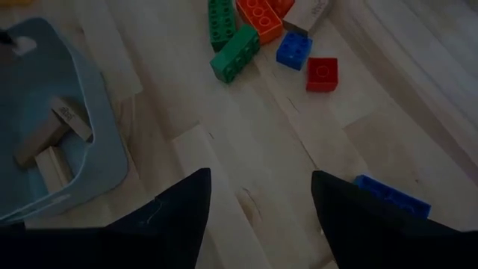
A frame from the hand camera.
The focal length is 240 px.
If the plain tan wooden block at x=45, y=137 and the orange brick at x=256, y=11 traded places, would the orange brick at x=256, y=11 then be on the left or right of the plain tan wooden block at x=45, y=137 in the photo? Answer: Left.
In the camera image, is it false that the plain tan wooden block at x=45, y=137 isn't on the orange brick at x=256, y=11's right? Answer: No.
